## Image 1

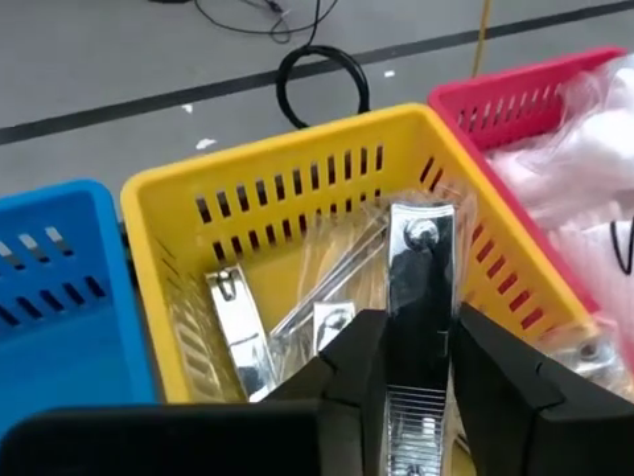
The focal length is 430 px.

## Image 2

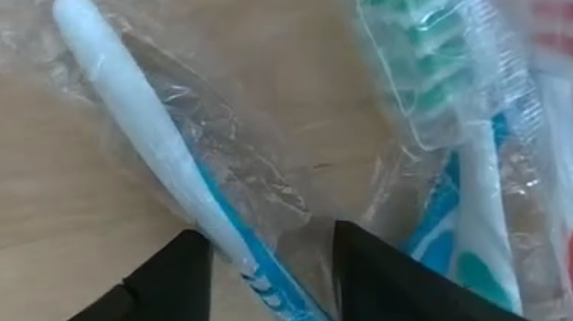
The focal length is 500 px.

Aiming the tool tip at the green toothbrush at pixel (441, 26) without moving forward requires 3.7 cm right and 4.5 cm up.
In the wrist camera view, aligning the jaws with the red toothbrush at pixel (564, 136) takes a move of 6.8 cm right and 2.1 cm up.
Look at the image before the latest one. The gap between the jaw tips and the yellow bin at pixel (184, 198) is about 9.0 cm.
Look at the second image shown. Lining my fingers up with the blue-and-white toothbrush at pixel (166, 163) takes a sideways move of 2.2 cm left.
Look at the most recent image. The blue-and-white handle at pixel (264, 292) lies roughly 1.2 cm from the fingertips.
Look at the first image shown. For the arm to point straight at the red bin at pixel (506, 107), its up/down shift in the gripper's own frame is 4.7 cm up.
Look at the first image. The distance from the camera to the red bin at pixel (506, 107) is 19.2 cm.
